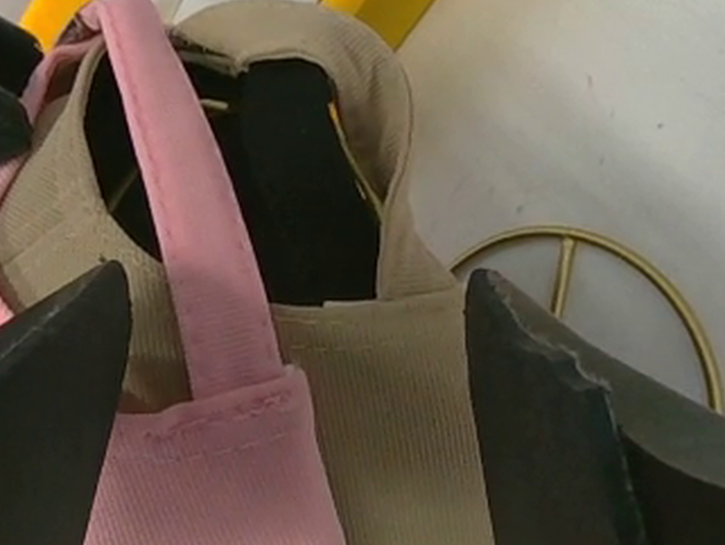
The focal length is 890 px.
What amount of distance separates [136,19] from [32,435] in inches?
4.21

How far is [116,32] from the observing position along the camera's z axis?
0.177 m

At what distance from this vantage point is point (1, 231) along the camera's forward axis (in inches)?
6.73

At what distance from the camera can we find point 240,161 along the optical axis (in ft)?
0.564

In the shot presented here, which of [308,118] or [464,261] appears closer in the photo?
[308,118]

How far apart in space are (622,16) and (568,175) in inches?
2.68

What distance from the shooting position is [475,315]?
0.134m

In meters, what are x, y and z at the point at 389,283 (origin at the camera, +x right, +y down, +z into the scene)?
(0.005, 0.002, 0.168)

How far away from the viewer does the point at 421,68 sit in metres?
0.423

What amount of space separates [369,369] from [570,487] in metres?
0.083

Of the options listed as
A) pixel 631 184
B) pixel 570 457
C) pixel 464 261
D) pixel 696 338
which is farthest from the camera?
pixel 464 261

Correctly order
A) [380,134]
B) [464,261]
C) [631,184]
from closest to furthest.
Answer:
[380,134], [631,184], [464,261]

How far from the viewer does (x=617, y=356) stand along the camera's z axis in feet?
1.129

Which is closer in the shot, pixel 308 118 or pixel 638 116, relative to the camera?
pixel 308 118

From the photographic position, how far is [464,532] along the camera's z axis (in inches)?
6.81

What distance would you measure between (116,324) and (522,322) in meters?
0.062

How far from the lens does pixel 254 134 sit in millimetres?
172

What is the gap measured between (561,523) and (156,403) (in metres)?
0.091

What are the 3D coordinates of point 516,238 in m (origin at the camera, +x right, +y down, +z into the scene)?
(0.065, -0.015, 0.378)

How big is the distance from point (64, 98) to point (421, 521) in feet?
0.370

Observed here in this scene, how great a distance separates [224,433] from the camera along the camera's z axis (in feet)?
0.501

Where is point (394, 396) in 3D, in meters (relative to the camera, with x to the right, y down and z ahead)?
(0.006, 0.022, 0.166)

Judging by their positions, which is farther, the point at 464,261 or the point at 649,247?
the point at 464,261
